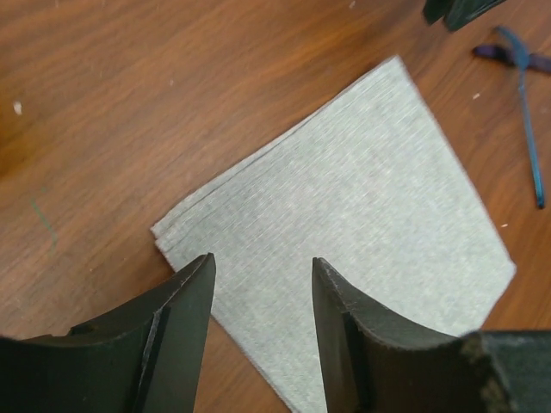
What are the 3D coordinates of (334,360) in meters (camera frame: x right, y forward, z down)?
(0.015, 0.092, 0.042)

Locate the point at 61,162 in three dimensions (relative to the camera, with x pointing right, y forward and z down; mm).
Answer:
(-129, 195, -28)

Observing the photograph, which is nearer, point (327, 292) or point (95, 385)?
point (95, 385)

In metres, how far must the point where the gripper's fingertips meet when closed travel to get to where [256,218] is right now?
0.094

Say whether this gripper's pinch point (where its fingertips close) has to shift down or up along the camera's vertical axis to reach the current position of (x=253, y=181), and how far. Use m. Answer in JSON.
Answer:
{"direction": "up", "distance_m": 0.044}

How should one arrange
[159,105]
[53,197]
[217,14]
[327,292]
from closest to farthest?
[327,292] → [53,197] → [159,105] → [217,14]

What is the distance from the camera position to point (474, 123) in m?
0.346

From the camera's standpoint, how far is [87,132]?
0.661 ft

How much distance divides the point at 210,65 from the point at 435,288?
0.261m

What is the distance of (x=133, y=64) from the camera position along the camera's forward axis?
21.5cm

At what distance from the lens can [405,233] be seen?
0.951ft

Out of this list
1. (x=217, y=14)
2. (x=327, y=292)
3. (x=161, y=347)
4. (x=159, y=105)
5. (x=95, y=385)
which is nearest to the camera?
(x=95, y=385)

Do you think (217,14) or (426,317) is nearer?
(217,14)

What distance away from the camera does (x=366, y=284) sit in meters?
0.269

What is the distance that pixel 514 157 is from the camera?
0.369 m

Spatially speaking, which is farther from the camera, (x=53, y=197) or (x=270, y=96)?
(x=270, y=96)

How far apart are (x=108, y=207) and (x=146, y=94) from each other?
0.077 meters

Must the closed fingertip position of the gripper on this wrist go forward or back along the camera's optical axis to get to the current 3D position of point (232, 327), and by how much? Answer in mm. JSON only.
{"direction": "forward", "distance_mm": 78}

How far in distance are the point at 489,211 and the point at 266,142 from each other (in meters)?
0.251

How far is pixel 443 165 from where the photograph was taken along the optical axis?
318 mm

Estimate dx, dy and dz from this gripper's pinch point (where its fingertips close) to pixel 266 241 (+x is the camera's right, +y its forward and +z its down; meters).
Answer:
(-0.002, 0.093, -0.001)

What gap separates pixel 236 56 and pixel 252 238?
133 millimetres

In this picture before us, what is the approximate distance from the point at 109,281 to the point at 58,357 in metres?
0.175

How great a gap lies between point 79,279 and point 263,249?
115 millimetres

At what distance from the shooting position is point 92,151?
20.2 centimetres

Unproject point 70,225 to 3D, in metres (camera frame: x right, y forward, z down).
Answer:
(-0.123, 0.194, 0.010)

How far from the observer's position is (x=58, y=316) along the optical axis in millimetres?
188
